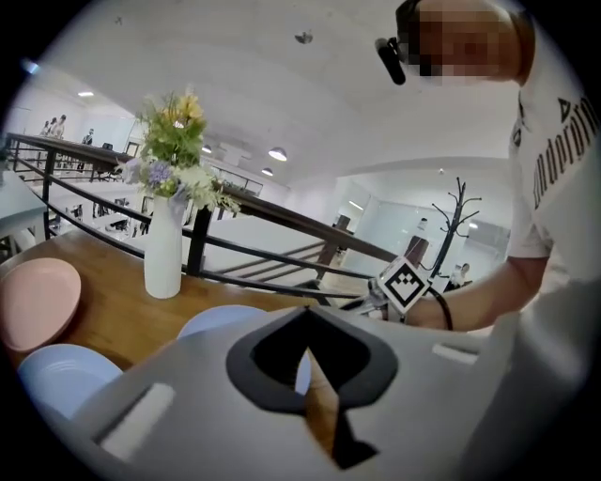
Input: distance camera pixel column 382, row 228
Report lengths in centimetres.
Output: 358.0 centimetres
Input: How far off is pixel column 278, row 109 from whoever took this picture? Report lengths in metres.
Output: 2.887 metres
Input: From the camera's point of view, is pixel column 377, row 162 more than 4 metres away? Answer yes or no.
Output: no
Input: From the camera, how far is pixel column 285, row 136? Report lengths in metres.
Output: 3.968 metres
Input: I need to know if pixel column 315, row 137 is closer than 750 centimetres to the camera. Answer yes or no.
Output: yes
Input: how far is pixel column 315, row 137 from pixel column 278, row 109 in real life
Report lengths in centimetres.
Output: 131.5 centimetres
